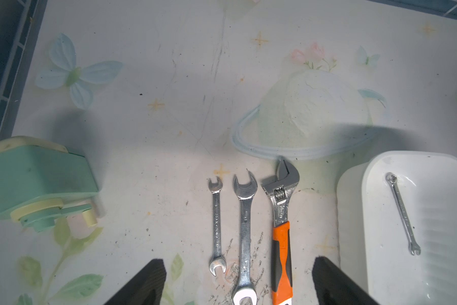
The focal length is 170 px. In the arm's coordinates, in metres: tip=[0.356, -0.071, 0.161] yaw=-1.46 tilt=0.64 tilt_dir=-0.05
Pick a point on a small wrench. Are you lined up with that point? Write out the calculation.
Small wrench: at (415, 250)
Going straight down, the gripper lands at: (226, 218)
Error right in the picture ≈ 0.294 m
Error up in the picture ≈ -0.052 m
Picture right, in the arm's axes = (cos(yaw), sin(yaw)) = (cos(-1.46), sin(-1.46)) = (0.111, -0.994)
Picture up, in the arm's axes = (-sin(yaw), cos(yaw)) = (0.994, 0.111)
Move = error right · picture right + error up · picture up = 0.294 · (0.111, -0.994) + (-0.052) · (0.994, 0.111) = (-0.019, -0.298) m
Target = tip + move = (0.356, -0.071) + (-0.019, -0.298) = (0.337, -0.369) m
Distance to move = √((-0.019)² + (-0.298)²) = 0.299 m
Lined up (within 0.02 m)? 0.299 ≥ 0.02, so no
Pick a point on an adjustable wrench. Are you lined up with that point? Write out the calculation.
Adjustable wrench: at (280, 189)
Going straight down, the gripper lands at: (226, 218)
Error right in the picture ≈ 0.076 m
Error up in the picture ≈ 0.036 m
Picture right, in the arm's axes = (cos(yaw), sin(yaw)) = (cos(-1.46), sin(-1.46)) = (0.111, -0.994)
Picture up, in the arm's axes = (-sin(yaw), cos(yaw)) = (0.994, 0.111)
Move = error right · picture right + error up · picture up = 0.076 · (0.111, -0.994) + 0.036 · (0.994, 0.111) = (0.044, -0.072) m
Target = tip + move = (0.356, -0.071) + (0.044, -0.072) = (0.400, -0.143) m
Distance to move = √(0.044² + (-0.072)²) = 0.084 m
Lined up (within 0.02 m)? 0.084 ≥ 0.02, so no
